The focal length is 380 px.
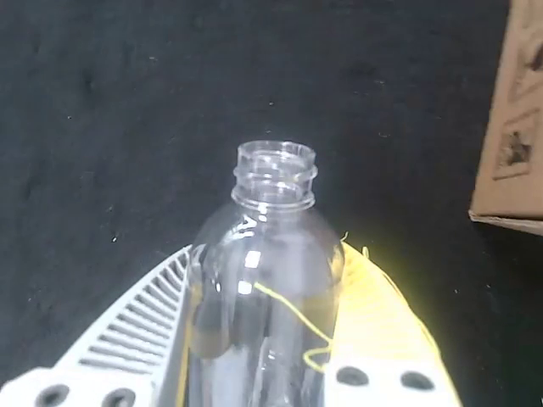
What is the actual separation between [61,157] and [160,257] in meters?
0.07

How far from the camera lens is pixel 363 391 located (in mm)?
71

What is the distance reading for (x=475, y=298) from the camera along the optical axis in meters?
0.16

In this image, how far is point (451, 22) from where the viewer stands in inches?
6.71

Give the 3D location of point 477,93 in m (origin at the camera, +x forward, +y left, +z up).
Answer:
(0.168, -0.093, 0.045)

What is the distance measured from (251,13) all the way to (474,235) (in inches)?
5.44

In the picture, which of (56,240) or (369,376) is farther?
(56,240)

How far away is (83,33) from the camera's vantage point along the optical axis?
7.13 inches

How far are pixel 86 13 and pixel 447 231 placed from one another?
0.19m

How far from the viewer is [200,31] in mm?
178

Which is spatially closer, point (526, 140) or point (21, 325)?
point (526, 140)

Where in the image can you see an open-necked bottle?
(269,280)

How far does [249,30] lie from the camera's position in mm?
176

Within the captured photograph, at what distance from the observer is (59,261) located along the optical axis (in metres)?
0.18

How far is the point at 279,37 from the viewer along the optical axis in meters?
0.17

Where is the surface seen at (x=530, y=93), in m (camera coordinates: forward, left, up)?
(0.135, -0.094, 0.037)
